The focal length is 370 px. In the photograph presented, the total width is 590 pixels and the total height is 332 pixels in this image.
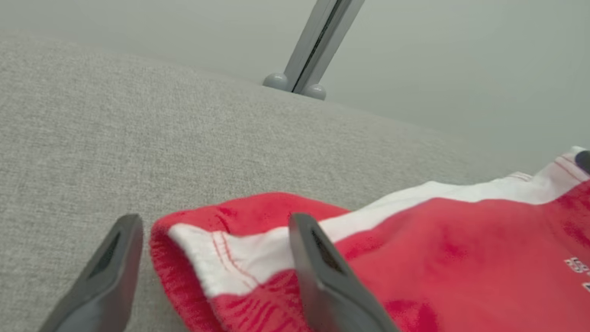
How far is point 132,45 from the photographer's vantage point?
54.9 centimetres

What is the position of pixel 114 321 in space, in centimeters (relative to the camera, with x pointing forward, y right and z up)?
(7.2, -3.8, -3.3)

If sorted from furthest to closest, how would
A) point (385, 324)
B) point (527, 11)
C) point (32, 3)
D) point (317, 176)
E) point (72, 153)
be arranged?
point (527, 11), point (32, 3), point (317, 176), point (72, 153), point (385, 324)

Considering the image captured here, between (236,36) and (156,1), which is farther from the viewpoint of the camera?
(236,36)

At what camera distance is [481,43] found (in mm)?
683

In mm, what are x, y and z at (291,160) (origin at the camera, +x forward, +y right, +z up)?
(217, -3, 3)

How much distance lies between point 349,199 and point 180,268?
0.400ft

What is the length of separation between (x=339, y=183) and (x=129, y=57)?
165 mm

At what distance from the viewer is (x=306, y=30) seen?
607 mm

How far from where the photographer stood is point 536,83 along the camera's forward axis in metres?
0.758

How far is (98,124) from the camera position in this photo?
17.4cm

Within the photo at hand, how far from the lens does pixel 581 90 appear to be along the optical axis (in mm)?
790

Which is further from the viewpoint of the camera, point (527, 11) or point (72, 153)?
point (527, 11)

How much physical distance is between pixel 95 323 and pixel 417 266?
11.7 centimetres

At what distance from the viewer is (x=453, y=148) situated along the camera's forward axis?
345 millimetres

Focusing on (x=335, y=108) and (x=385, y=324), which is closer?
(x=385, y=324)

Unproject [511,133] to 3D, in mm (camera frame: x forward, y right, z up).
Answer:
(834, 426, 63)

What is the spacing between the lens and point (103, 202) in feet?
0.449

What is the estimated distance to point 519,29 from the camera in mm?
677

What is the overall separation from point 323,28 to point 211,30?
0.576 feet

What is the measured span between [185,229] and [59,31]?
555mm

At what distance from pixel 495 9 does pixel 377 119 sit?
432 millimetres

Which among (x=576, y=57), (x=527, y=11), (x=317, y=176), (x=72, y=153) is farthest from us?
(x=576, y=57)
